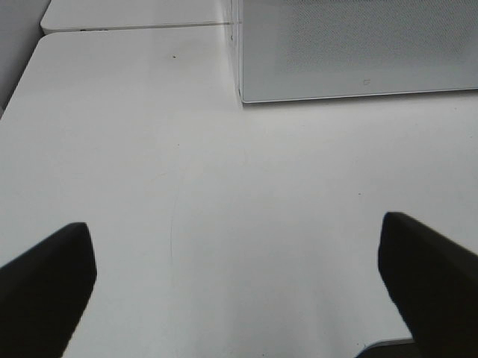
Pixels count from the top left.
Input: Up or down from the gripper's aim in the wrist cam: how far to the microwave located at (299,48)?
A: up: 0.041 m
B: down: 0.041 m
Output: A
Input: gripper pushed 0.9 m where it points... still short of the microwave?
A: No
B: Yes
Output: A
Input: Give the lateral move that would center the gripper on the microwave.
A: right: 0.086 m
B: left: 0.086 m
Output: A
